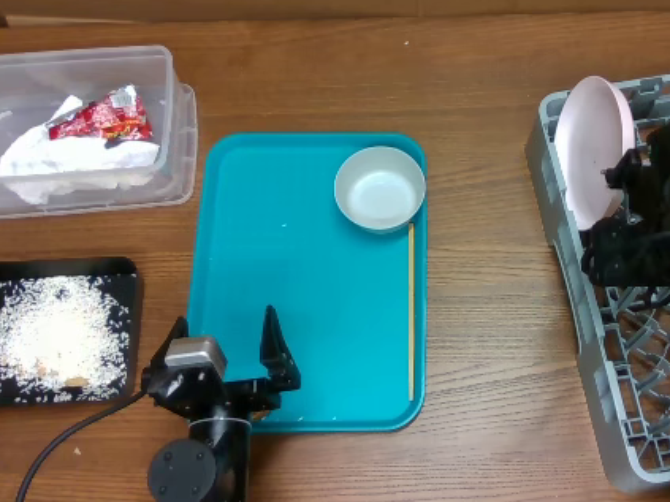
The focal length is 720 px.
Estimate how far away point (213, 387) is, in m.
0.69
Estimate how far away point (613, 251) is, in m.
0.72
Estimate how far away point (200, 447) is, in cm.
59.8
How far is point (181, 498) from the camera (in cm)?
57.9
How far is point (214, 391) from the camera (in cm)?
68.6
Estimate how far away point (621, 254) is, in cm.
71.9
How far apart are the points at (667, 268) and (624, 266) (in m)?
0.05
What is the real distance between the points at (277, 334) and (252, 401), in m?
0.07
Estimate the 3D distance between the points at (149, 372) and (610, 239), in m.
0.47
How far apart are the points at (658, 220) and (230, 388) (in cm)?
43.0
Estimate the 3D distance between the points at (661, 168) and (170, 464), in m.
0.49
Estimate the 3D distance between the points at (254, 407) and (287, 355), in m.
0.06
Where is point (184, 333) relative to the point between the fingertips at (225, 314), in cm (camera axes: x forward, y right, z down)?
0.4, -4.5, 2.0
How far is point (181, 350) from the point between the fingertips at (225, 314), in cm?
6.1
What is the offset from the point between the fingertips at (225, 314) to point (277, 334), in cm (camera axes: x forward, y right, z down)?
-1.3, 5.8, 2.0
